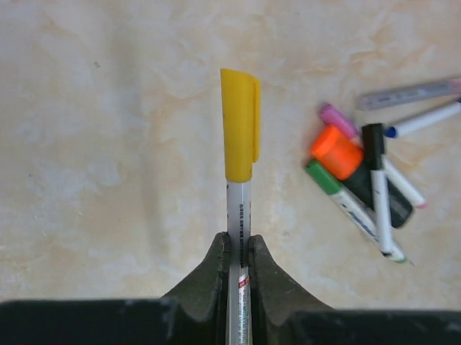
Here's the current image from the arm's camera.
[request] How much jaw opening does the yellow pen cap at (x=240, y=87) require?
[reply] ~1.3 centimeters
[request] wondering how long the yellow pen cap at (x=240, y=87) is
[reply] ~3.9 centimeters
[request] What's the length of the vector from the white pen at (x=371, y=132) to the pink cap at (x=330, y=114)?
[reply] ~3.1 centimeters
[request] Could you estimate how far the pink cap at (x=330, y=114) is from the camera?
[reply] ~23.4 centimeters
